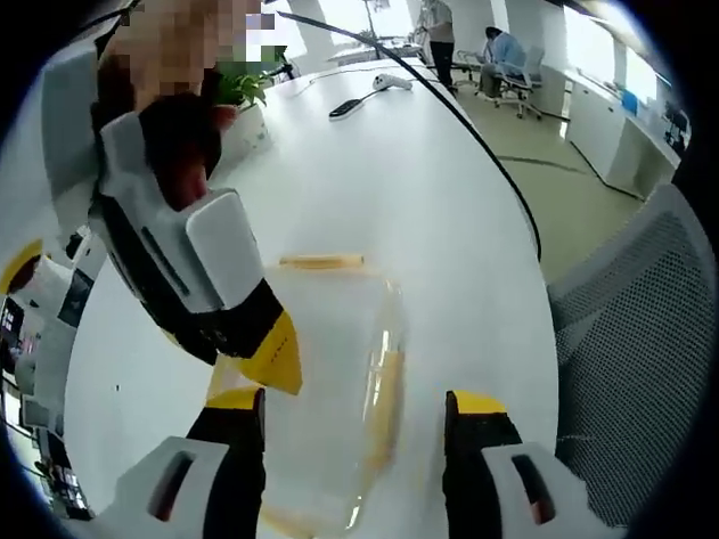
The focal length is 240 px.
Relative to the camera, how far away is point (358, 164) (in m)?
0.36

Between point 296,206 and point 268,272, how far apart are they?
113 mm

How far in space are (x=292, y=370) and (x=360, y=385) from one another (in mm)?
111

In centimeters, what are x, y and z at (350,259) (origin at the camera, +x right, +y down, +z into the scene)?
(-1.0, -1.1, 25.3)

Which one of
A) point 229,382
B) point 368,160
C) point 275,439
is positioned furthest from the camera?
point 368,160

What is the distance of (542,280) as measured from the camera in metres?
0.19

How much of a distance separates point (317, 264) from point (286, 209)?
127 mm

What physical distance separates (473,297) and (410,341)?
0.234 feet

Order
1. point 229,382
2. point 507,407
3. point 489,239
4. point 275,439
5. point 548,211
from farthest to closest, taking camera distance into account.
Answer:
point 548,211
point 489,239
point 229,382
point 275,439
point 507,407

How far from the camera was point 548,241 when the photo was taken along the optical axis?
111.8cm

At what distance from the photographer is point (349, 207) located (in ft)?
1.00

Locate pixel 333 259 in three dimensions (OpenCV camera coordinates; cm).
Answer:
(-2.8, -1.1, 25.9)

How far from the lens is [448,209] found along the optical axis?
0.888 ft

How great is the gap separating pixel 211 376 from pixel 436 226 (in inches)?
11.99

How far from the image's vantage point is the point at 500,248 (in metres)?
0.23

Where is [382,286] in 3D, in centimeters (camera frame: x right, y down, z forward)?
(2.2, 1.6, 23.1)

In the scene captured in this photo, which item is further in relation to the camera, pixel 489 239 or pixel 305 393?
pixel 489 239

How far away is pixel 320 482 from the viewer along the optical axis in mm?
138

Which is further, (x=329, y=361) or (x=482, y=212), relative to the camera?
(x=482, y=212)

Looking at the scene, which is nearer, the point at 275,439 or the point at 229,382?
the point at 275,439

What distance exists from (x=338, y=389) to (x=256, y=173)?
43.4cm

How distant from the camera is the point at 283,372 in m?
0.09

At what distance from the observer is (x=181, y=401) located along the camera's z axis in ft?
0.65
